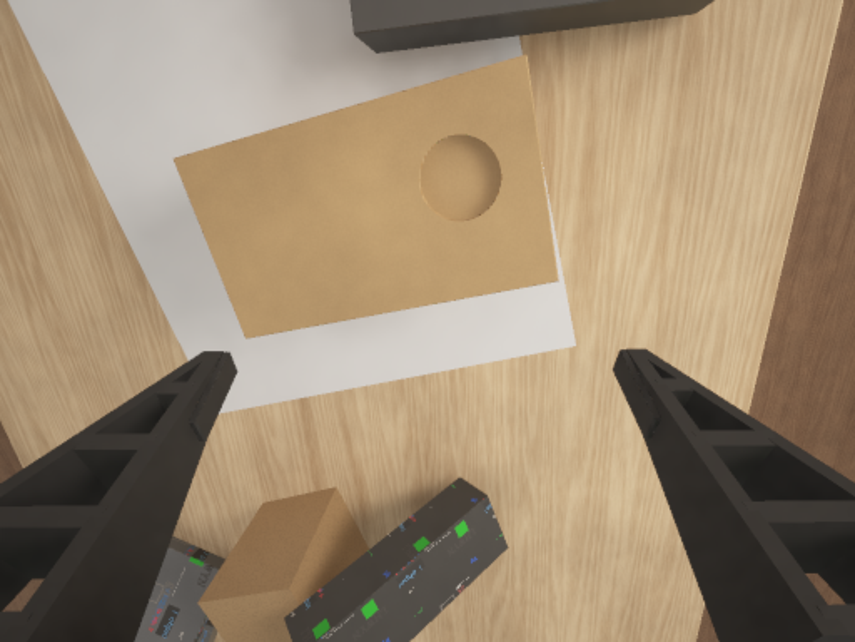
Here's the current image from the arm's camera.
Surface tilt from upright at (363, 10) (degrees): 90°
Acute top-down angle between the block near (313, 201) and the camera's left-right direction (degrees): 14°
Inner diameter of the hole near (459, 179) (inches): 1 inch
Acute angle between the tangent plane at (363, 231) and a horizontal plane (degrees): 0°
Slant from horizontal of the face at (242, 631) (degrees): 0°
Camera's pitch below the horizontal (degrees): 67°
